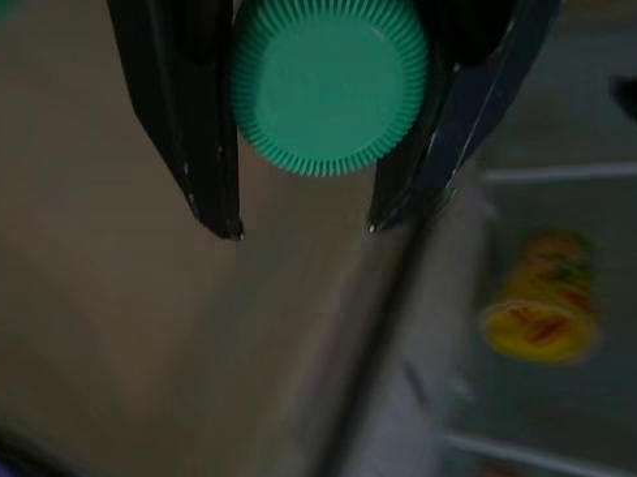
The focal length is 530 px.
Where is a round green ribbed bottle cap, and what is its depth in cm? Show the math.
Position in the image: (330, 51)
Opposite edges: (231, 77), (425, 77)
Size in the image = 425 - 231 = 194 px
Physical size ≈ 2.6 cm
Distance from the camera = focal length × physical size / size in the image = 530 × 2.6 / 194 = 7.1 cm
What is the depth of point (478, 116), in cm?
7.4
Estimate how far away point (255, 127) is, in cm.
7.8
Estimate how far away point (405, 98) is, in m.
0.073
